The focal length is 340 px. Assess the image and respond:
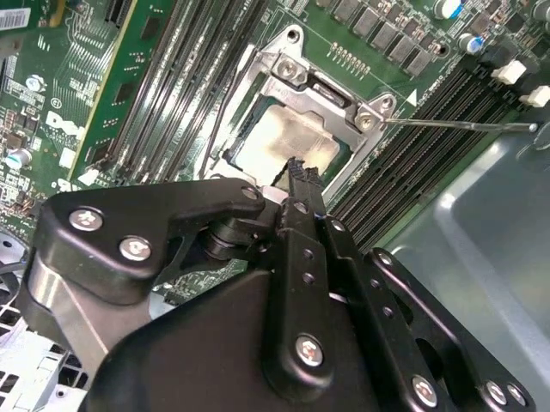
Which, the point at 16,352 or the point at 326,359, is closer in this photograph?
the point at 326,359

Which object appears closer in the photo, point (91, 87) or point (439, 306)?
point (439, 306)

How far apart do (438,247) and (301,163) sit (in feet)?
0.289

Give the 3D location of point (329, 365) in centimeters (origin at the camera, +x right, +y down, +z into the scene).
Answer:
(1.0, 2.9, 6.2)

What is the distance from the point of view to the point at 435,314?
0.326 ft

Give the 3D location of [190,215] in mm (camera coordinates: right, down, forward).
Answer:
(-22, 3, 90)

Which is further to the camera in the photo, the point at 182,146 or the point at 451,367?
the point at 182,146

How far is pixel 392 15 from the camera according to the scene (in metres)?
0.146

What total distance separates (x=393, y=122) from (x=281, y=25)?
0.234 feet

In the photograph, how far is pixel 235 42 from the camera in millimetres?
151

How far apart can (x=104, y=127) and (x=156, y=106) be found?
2.7 cm

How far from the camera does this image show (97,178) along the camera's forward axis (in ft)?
0.627

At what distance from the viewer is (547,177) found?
151mm

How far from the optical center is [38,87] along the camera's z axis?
160mm

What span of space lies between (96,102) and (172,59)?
41mm

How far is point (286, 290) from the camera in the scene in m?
0.075

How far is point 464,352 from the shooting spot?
0.287 feet
